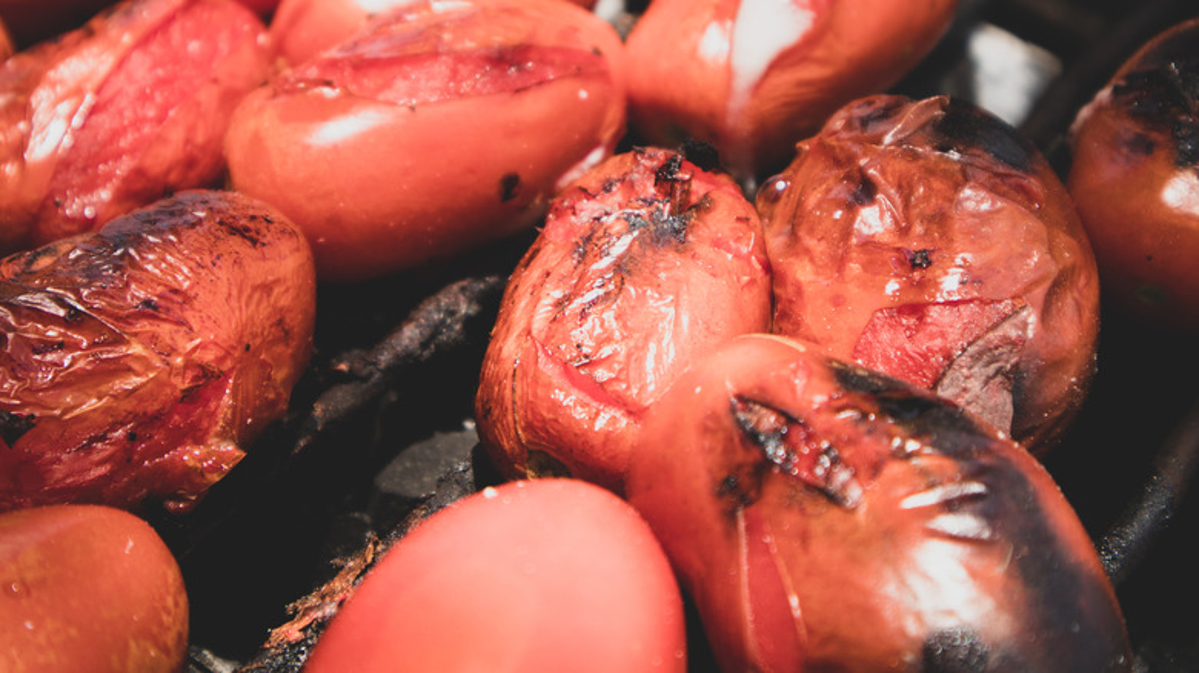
Operator: What is the distance between the camera and the roasted tomato located at (938, 258)?
Robot: approximately 4.9 in
Operator: The roasted tomato located at (938, 258) — how wide is it in reality?
Robot: approximately 2.0 in
